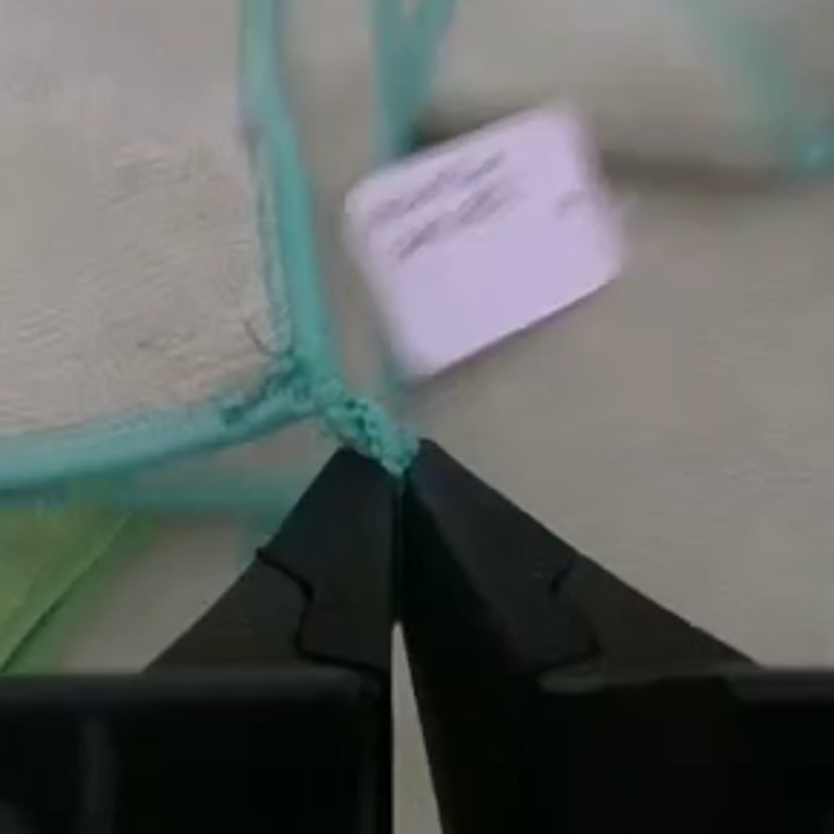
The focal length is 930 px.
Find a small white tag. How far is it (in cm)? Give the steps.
Pixel: (481, 225)
Edges: (371, 287), (603, 187)
Apparent span = sqrt((603 - 371)**2 + (287 - 187)**2) = 253 px
Actual span ~ 4.8 cm
Depth = focal length * actual span / apparent span = 930 * 4.8 / 253 = 17.6 cm
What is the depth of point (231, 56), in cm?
17.8
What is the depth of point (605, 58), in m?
0.175
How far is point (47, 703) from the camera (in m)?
0.035
